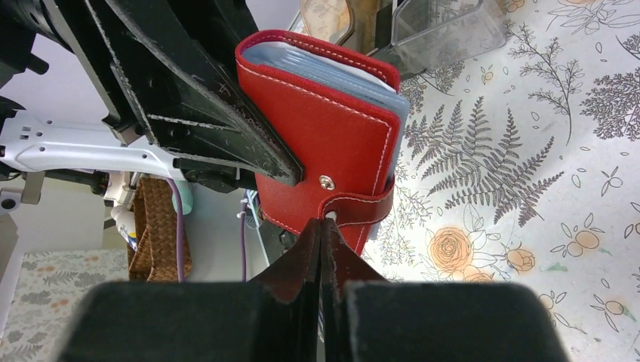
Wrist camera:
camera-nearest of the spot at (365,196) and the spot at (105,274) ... The spot at (365,196).
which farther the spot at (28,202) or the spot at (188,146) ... The spot at (28,202).
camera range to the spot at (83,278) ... 1958 millimetres.
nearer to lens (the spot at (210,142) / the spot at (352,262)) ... The spot at (352,262).
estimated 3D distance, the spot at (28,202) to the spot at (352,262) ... 950 millimetres.
